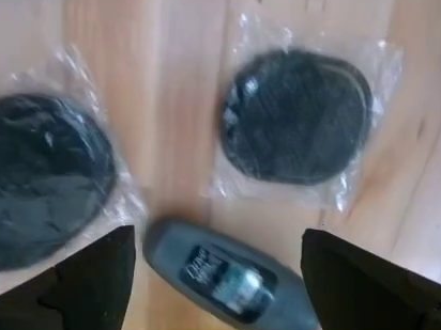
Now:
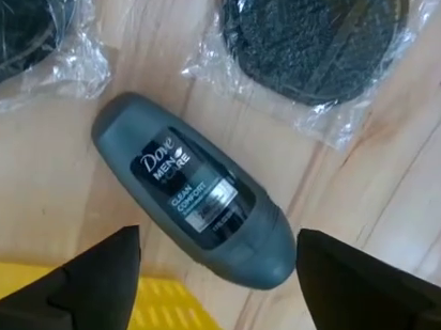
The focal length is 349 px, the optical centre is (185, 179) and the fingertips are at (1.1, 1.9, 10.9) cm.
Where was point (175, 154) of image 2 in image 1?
[209, 261]
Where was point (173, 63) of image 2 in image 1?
[193, 190]
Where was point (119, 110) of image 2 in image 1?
[160, 236]
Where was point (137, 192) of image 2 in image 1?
[187, 292]
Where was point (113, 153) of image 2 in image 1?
[163, 267]
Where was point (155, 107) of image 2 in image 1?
[187, 228]
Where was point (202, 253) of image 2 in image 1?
[245, 326]
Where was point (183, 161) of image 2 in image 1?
[216, 265]
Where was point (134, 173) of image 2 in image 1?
[182, 280]
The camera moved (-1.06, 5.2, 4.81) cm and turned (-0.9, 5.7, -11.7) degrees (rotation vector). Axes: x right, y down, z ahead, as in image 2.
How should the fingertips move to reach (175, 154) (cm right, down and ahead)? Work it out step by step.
Match in image 1: (209, 261)
Lens distortion: small
Corrected for the turn = (209, 261) rotated by (0.9, -5.7, 11.7) degrees = (158, 255)
Parallax in y = 255 - 154 = 101 px
Pixels from centre = 255 - 179 = 76 px
Depth = (focal length * move down - pixels from centre * move ahead) / parallax = (349 * 5.2 - 76 * 4.81) / 101 = (1814.8 - 365.56) / 101 = 1449.24 / 101 = 14.3 cm
Right of the camera = (x - centre x) * depth / focal length = (175 - 185) * 14.3 / 349 = -0.4 cm
Down from the camera = (y - centre y) * depth / focal length = (154 - 179) * 14.3 / 349 = -1.0 cm
Offset = (right, down, depth) - fingertips = (-0.4, -1.0, 14.3) - (1.1, 1.9, 10.9) = (-1.5, -2.9, 3.4) cm
Would the fingertips close on that exact spot? no
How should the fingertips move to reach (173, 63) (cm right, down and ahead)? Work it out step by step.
Match in image 1: (193, 190)
Lens distortion: small
Corrected for the turn = (193, 190) rotated by (0.9, -5.7, 11.7) degrees = (157, 182)
Parallax in y = 182 - 63 = 119 px
Pixels from centre = 182 - 179 = 3 px
Depth = (focal length * move down - pixels from centre * move ahead) / parallax = (349 * 5.2 - 3 * 4.81) / 119 = (1814.8 - 14.43) / 119 = 1800.37 / 119 = 15.1 cm
Right of the camera = (x - centre x) * depth / focal length = (173 - 185) * 15.1 / 349 = -0.5 cm
Down from the camera = (y - centre y) * depth / focal length = (63 - 179) * 15.1 / 349 = -5.0 cm
Offset = (right, down, depth) - fingertips = (-0.5, -5.0, 15.1) - (1.1, 1.9, 10.9) = (-1.6, -6.9, 4.2) cm
Would the fingertips close on that exact spot? no
